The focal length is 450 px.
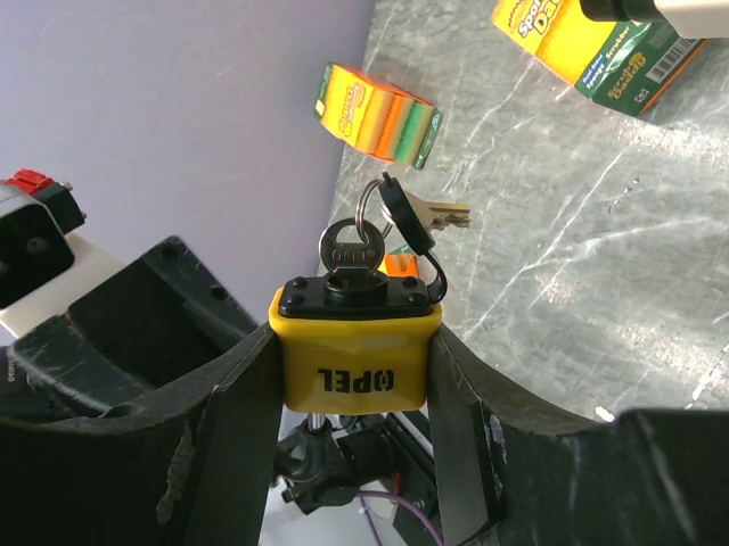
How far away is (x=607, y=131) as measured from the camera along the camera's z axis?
13.76 inches

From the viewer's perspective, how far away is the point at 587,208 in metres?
0.365

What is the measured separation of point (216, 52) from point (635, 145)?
0.468 m

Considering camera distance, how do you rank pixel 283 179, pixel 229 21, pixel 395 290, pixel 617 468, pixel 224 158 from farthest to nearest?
pixel 283 179
pixel 224 158
pixel 229 21
pixel 395 290
pixel 617 468

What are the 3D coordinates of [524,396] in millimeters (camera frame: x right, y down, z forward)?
(28, 23, 81)

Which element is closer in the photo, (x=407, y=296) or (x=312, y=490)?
(x=407, y=296)

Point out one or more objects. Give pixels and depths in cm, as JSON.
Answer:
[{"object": "silver key", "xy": [351, 253], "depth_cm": 13.0}, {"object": "yellow padlock", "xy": [357, 360], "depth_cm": 12.3}]

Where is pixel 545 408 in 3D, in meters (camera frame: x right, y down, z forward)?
(0.028, 0.023, 0.074)

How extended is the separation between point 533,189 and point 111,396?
35.9cm

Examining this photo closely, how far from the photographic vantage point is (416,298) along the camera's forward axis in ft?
0.420

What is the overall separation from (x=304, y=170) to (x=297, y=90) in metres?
0.112

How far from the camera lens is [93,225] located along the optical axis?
0.546m

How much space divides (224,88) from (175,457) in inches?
22.88

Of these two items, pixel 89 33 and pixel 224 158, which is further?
pixel 224 158

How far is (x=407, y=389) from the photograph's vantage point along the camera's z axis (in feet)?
0.420

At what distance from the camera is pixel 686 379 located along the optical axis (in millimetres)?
311

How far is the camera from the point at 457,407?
0.272 ft

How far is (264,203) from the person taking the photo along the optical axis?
0.655 m
